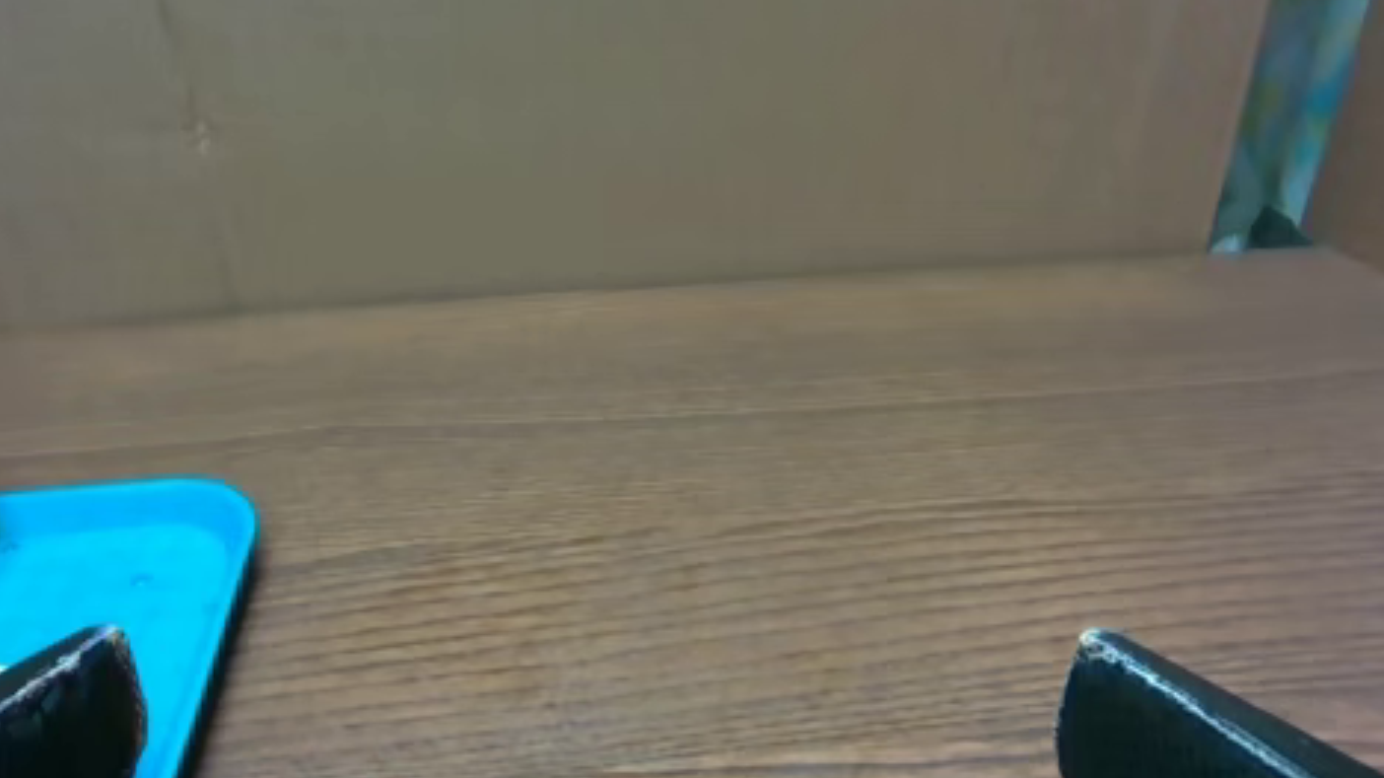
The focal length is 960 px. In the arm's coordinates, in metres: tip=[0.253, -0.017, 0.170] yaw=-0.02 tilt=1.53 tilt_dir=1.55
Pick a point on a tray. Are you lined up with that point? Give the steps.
Tray: pixel (102, 572)
Where the gripper would land if lowered vertically: below the image
Gap right in the image ≈ -0.214 m
Gap up in the image ≈ 0.236 m
Image right, in the arm's axes = (cos(yaw), sin(yaw)) = (cos(-0.02), sin(-0.02)) = (1.000, -0.020)
Image up, in the arm's axes = (-sin(yaw), cos(yaw)) = (0.020, 1.000)
Move = gap right × image right + gap up × image up = -0.214 × (1.000, -0.020) + 0.236 × (0.020, 1.000) = (-0.209, 0.240) m
New position = tip + move = (0.253, -0.017) + (-0.209, 0.240) = (0.044, 0.223) m
Length of the move = √((-0.209)² + 0.240²) = 0.318 m
Lined up (within 0.02 m)? 0.318 ≥ 0.02, so no
